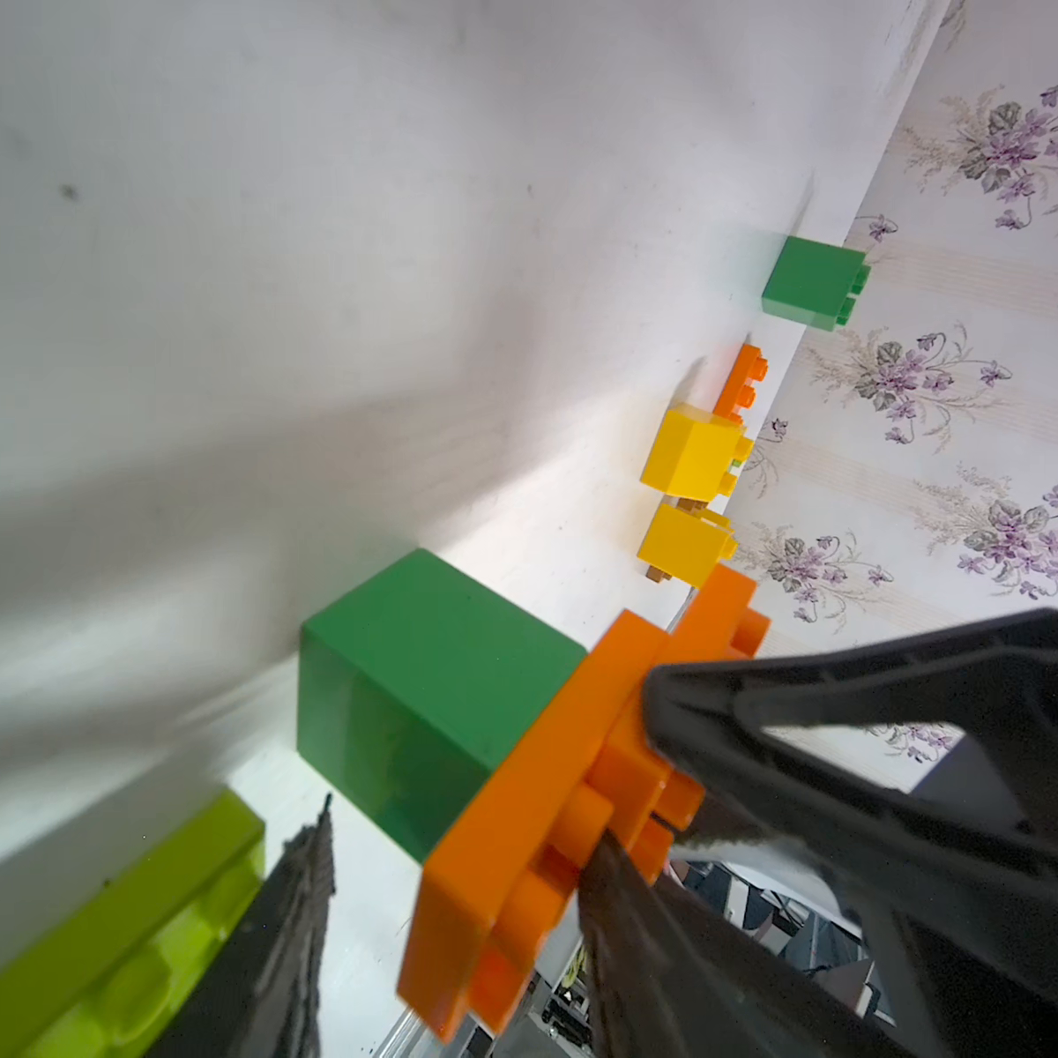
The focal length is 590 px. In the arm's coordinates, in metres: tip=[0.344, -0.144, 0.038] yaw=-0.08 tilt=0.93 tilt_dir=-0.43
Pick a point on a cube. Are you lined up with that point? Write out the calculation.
Cube: pixel (425, 686)
Spot straight below the gripper: (374, 783)
Offset right in the picture: about 0.012 m
Offset up in the picture: about 0.018 m
Picture right, in the arm's axes = (cos(yaw), sin(yaw)) = (cos(-0.08), sin(-0.08)) = (0.997, -0.080)
Picture up, in the arm's axes = (-sin(yaw), cos(yaw)) = (0.080, 0.997)
Move = offset right * picture right + offset up * picture up = 0.012 * (0.997, -0.080) + 0.018 * (0.080, 0.997) = (0.013, 0.017) m
Goal = tip + move = (0.344, -0.144) + (0.013, 0.017) = (0.357, -0.127) m
Length of the move = sqrt(0.013^2 + 0.017^2) = 0.021 m
Lined up (within 0.02 m)? 0.021 >= 0.02, so no
